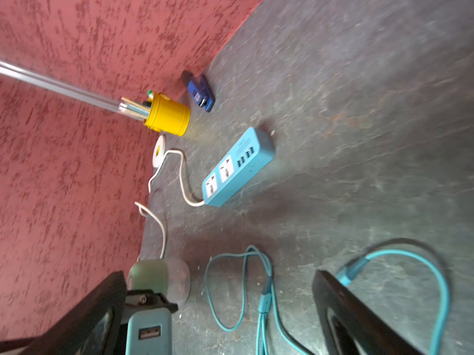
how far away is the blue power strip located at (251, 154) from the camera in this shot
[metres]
0.299 metres.
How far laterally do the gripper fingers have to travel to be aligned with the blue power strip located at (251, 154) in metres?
0.045 metres right.
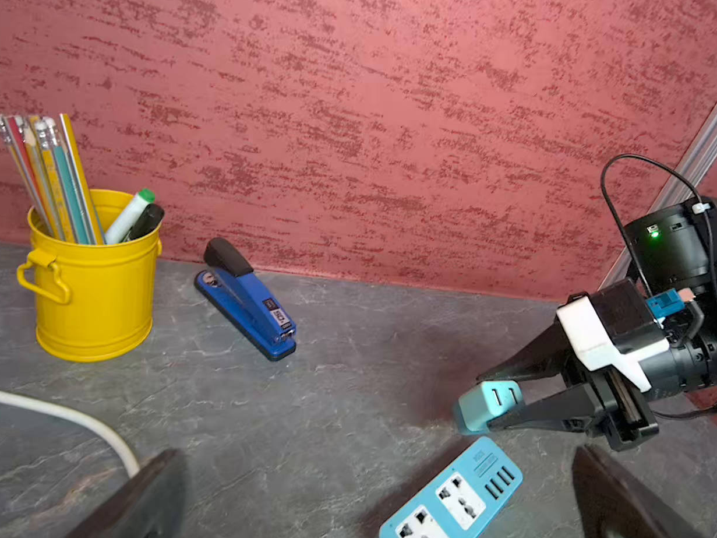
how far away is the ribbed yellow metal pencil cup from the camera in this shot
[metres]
0.317 metres.
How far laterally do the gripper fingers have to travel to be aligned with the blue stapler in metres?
0.167 metres left.
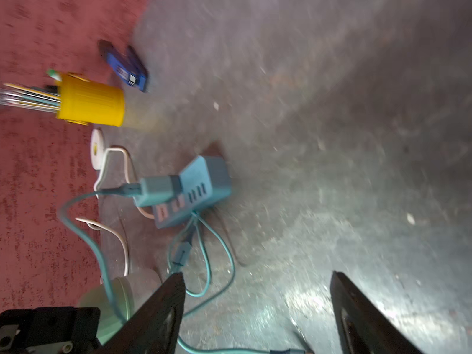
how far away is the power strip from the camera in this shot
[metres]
0.232 metres.
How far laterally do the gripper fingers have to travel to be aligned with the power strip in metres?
0.063 metres left.
